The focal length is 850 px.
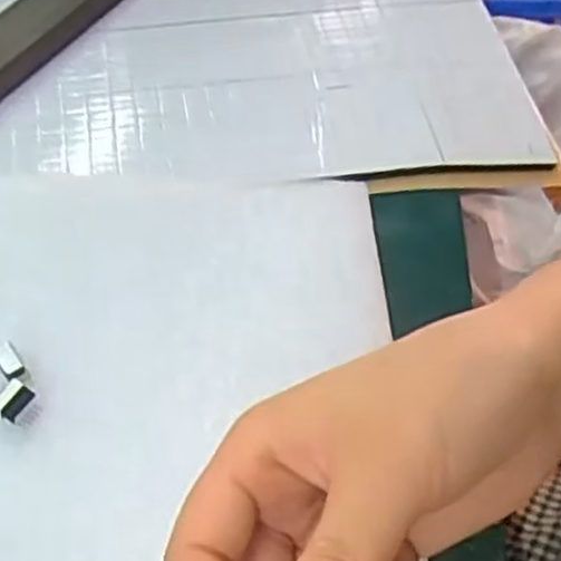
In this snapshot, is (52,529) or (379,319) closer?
(52,529)

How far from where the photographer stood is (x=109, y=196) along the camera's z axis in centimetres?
35.2

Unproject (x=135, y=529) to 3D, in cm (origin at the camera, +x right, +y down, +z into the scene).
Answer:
(-4.6, 7.8, 26.2)

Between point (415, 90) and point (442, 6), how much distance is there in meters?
0.069

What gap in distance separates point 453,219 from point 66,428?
0.190m

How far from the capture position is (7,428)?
279mm

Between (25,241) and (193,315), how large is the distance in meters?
0.074

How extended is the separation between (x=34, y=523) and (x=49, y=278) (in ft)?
0.317

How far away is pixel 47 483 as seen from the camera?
269mm

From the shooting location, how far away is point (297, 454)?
222mm

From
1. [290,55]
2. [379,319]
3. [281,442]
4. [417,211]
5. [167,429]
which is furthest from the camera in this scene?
[290,55]

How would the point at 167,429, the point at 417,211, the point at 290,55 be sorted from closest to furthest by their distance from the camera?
1. the point at 167,429
2. the point at 417,211
3. the point at 290,55

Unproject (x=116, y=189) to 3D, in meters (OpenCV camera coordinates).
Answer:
(-0.069, -0.038, 0.355)

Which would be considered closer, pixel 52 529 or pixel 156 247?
pixel 52 529

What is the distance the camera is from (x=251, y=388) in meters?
0.303

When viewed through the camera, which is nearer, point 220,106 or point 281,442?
point 281,442

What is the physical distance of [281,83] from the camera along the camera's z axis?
411 millimetres

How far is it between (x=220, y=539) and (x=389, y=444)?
0.162 ft

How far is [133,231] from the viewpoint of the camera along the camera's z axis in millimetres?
341

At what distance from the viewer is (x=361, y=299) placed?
0.327m

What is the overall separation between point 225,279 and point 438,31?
19.5cm

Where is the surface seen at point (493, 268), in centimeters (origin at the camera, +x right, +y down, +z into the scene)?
(18.7, -1.0, 75.4)

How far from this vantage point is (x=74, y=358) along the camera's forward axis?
0.975ft
